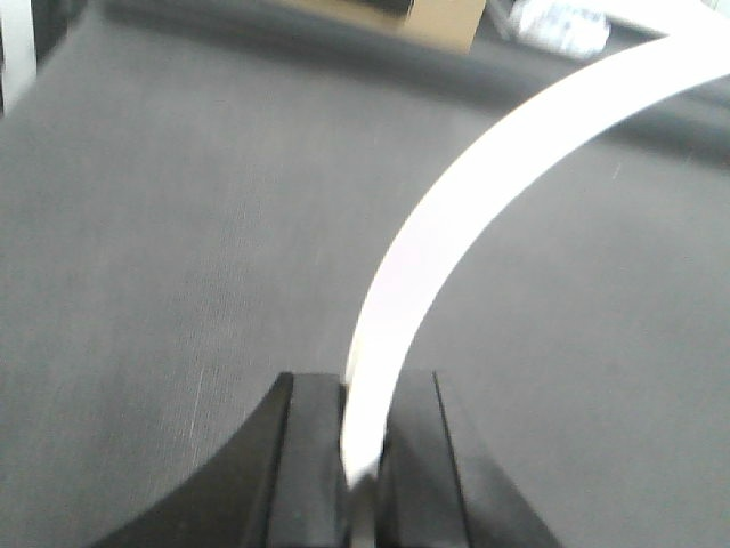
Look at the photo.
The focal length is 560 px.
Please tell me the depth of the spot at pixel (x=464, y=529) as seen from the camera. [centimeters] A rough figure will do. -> 8 centimeters
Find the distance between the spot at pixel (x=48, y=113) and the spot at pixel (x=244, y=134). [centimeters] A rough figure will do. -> 20 centimeters
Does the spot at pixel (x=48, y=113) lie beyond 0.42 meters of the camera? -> yes
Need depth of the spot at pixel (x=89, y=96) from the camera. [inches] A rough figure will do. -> 25 inches
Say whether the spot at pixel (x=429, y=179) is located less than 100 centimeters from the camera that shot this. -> yes
